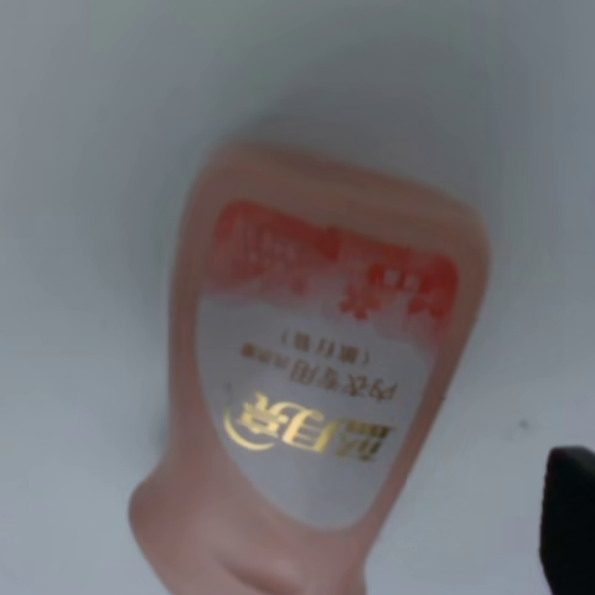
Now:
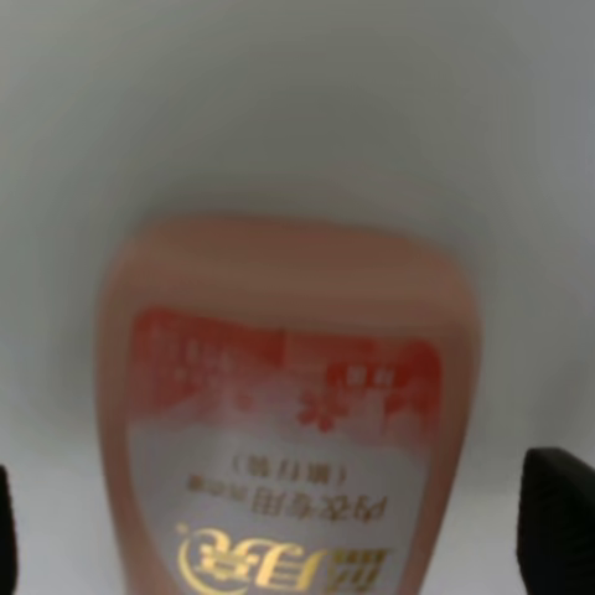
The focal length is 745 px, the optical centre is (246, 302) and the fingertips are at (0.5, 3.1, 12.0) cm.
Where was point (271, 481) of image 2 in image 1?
[310, 355]
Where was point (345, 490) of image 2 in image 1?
[366, 371]
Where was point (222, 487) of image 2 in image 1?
[269, 356]
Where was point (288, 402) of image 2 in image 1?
[334, 291]
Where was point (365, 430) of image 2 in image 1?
[390, 324]
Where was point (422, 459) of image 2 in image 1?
[429, 356]
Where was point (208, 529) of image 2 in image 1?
[252, 390]
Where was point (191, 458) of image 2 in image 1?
[248, 329]
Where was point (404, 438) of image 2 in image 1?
[419, 336]
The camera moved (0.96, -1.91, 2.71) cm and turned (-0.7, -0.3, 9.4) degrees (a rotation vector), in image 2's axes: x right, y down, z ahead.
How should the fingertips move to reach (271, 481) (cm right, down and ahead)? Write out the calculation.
Same point in image 1: (310, 355)
Lens distortion: small
Without the rotation = (310, 355) rotated by (0.7, 0.3, -9.4) degrees = (321, 334)
Parallax in y = 334 - 481 = -147 px
Pixels from centre = 334 - 302 = 32 px
Depth = (focal length * move down - pixels from centre * move ahead) / parallax = (745 * (-1.91) - 32 * 2.71) / (-147) = (-1422.95 - 86.72) / (-147) = -1509.67 / (-147) = 10.3 cm
Right of the camera = (x - centre x) * depth / focal length = (271 - 246) * 10.3 / 745 = 0.3 cm
Down from the camera = (y - centre y) * depth / focal length = (481 - 302) * 10.3 / 745 = 2.5 cm
Offset = (right, down, depth) - fingertips = (0.3, 2.5, 10.3) - (0.5, 3.1, 12.0) = (-0.2, -0.6, -1.7) cm
Between the fingers? maybe
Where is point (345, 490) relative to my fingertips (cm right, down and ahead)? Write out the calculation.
Same point in image 1: (366, 371)
Lens distortion: small
Without the rotation = (366, 371) rotated by (0.7, 0.3, -9.4) degrees = (379, 341)
Parallax in y = 341 - 490 = -149 px
Pixels from centre = 341 - 302 = 39 px
Depth = (focal length * move down - pixels from centre * move ahead) / parallax = (745 * (-1.91) - 39 * 2.71) / (-149) = (-1422.95 - 105.69) / (-149) = -1528.64 / (-149) = 10.3 cm
Right of the camera = (x - centre x) * depth / focal length = (345 - 246) * 10.3 / 745 = 1.4 cm
Down from the camera = (y - centre y) * depth / focal length = (490 - 302) * 10.3 / 745 = 2.6 cm
Offset = (right, down, depth) - fingertips = (1.4, 2.6, 10.3) - (0.5, 3.1, 12.0) = (0.9, -0.5, -1.7) cm
Between the fingers? maybe
